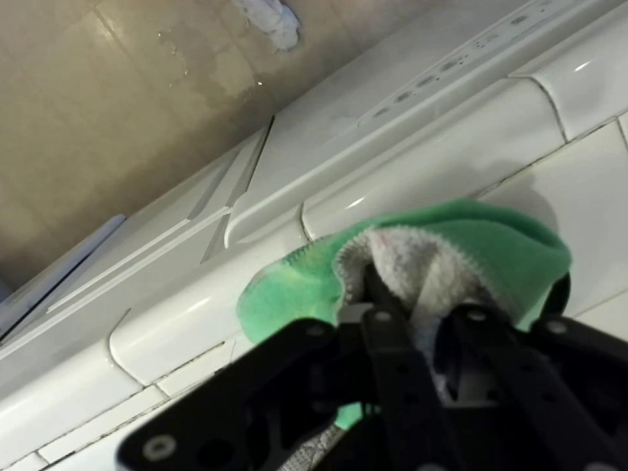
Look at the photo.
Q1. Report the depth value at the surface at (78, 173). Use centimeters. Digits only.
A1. 124.6

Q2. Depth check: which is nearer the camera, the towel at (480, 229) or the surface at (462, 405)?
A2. surface at (462, 405)

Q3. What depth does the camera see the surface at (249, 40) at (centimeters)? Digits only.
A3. 113.8

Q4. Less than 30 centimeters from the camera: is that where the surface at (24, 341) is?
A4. no

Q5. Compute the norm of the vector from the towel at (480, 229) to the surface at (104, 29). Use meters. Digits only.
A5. 1.217

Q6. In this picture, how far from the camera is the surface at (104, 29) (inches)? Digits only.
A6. 44.5

